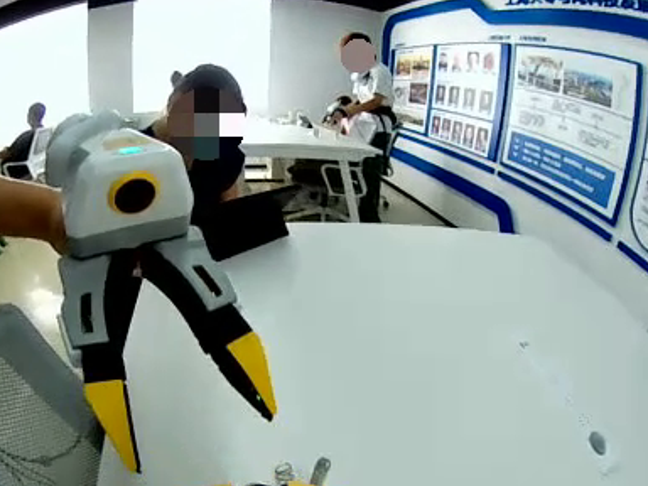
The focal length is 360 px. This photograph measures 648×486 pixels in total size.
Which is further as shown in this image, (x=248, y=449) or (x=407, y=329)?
(x=407, y=329)

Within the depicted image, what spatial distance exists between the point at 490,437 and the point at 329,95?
456.6 cm

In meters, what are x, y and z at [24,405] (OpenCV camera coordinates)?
(-0.260, 0.131, 0.204)

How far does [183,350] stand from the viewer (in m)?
0.397

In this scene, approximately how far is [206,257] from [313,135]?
8.398ft

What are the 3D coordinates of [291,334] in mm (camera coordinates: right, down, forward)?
(-42, 120, 454)

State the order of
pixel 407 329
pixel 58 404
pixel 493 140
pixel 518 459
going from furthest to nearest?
pixel 493 140 → pixel 407 329 → pixel 518 459 → pixel 58 404

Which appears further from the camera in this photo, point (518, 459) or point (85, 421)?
point (518, 459)

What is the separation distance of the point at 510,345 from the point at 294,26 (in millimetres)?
4539

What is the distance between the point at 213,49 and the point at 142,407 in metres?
4.462

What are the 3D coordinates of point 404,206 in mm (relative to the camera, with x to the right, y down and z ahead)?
(889, -420, 3882)

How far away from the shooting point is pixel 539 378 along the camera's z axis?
1.420 ft

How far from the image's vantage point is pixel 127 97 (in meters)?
3.654

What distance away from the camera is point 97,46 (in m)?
3.267

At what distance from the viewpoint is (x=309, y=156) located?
216.8 centimetres

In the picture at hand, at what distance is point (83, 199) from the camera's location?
0.487ft

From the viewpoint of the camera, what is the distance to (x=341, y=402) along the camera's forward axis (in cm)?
35.6

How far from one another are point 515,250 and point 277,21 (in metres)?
4.187

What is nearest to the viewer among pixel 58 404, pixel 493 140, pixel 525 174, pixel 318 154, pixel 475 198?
pixel 58 404

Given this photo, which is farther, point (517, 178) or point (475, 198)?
point (475, 198)

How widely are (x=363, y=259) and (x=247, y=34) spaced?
4198mm

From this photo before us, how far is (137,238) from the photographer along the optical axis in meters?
0.187

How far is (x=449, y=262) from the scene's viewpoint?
74.4 centimetres
